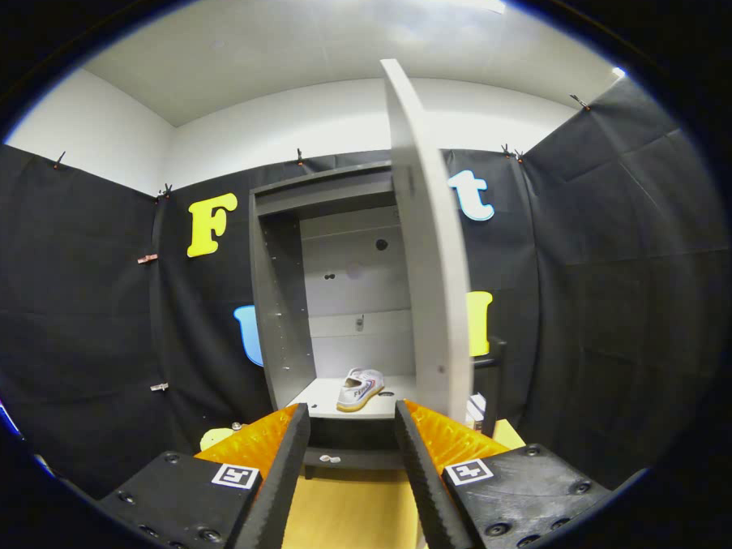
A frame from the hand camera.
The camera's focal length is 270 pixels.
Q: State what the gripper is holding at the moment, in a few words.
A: Nothing; its jaws are empty.
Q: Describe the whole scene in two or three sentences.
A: A gripper with black and orange fingers faces a tall grey cabinet whose pale door stands open, with a light-coloured shoe on the shelf inside. Black sheeting covers the lower walls around it, decorated with large yellow and blue letters. Above the sheeting, the walls and ceiling are white.
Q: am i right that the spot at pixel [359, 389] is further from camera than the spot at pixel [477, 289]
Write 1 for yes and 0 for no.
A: 0
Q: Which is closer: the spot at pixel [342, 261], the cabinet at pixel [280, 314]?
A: cabinet at pixel [280, 314]
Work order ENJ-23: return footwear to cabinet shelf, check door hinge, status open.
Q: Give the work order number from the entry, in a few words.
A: ENJ-23
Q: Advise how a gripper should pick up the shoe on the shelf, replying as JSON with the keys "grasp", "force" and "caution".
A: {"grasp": "pinch the shoe across its sides or by the rim of its opening", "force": "gentle to moderate, so the soft upper is not crushed", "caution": "keep clear of the open door and the side walls while lifting it out"}
